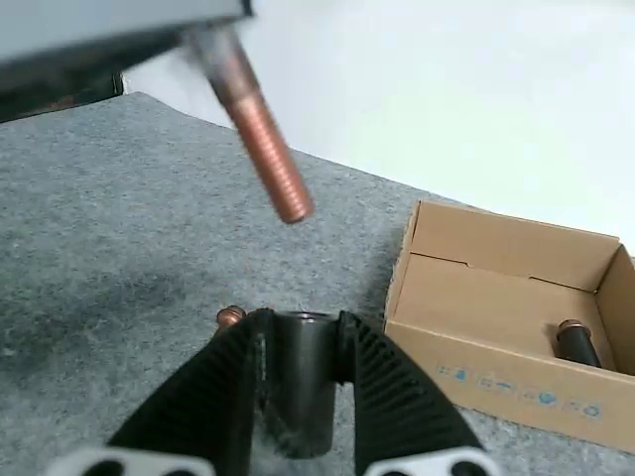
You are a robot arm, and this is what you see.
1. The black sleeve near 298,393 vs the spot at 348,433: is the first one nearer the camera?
Yes.
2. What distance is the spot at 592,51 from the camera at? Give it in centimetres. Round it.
Looks like 36 cm.
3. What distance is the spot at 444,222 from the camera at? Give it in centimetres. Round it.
36 cm, roughly.
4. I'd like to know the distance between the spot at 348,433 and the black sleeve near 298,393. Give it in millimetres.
Around 142 mm.
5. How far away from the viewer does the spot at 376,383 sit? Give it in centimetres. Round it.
Estimated at 10 cm.
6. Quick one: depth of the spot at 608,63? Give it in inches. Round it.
About 14 in.
